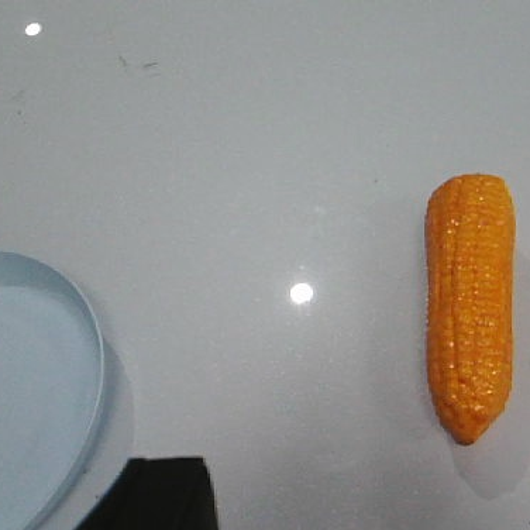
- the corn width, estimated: 4cm.
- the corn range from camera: 33cm.
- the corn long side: 13cm.
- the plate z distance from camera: 38cm.
